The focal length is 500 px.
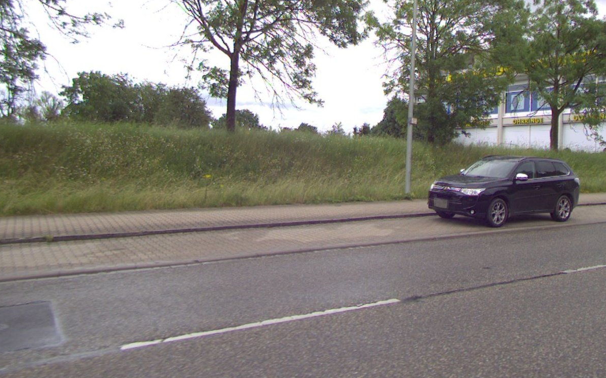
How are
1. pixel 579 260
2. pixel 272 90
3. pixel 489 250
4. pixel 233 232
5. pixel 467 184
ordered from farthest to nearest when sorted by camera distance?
1. pixel 272 90
2. pixel 467 184
3. pixel 233 232
4. pixel 489 250
5. pixel 579 260

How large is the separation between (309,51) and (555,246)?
10.4 m

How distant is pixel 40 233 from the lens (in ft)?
29.8

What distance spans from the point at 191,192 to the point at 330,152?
773 cm

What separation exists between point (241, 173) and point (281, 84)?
14.6ft

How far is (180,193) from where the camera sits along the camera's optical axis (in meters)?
13.6

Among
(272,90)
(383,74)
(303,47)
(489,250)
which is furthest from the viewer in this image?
(383,74)

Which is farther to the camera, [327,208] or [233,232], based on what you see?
[327,208]

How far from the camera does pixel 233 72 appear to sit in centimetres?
2011

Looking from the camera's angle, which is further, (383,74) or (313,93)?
(383,74)

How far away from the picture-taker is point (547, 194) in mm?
13091

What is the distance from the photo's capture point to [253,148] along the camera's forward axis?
1892 cm

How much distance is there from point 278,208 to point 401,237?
4.04 m

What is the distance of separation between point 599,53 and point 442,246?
27.0 metres

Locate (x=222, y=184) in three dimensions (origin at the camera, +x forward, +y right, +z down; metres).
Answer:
(14.15, -2.27, -0.12)

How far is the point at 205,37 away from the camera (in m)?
19.8

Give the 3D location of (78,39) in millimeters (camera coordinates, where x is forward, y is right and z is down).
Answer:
(15342, -6957, -4445)

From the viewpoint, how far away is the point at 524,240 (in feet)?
31.6

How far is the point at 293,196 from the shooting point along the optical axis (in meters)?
15.1

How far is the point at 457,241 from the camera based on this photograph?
31.7 feet

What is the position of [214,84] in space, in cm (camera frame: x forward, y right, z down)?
(2083, -372, -421)

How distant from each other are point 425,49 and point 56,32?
15.1m

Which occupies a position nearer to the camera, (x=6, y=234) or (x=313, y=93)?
(x=6, y=234)
